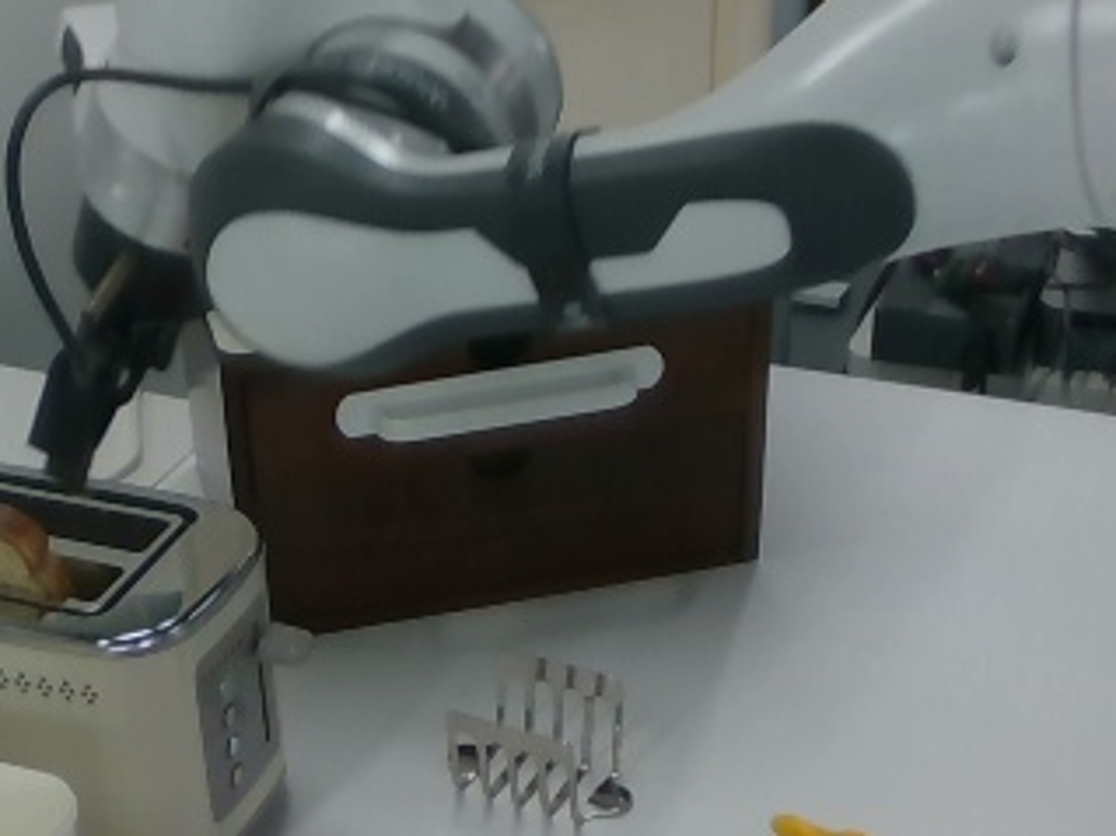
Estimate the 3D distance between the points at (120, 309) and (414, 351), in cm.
21.1
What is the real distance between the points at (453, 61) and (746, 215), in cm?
15.1
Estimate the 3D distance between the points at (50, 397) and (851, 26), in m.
0.406
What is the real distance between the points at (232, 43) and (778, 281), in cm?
23.3
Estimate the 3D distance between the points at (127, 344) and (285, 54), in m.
0.185
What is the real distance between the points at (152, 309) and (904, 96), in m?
0.373
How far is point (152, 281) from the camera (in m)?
0.922
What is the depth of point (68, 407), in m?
0.953
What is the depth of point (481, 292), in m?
0.734
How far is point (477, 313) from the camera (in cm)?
74.1
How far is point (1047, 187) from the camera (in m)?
0.671
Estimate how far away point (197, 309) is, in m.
0.945
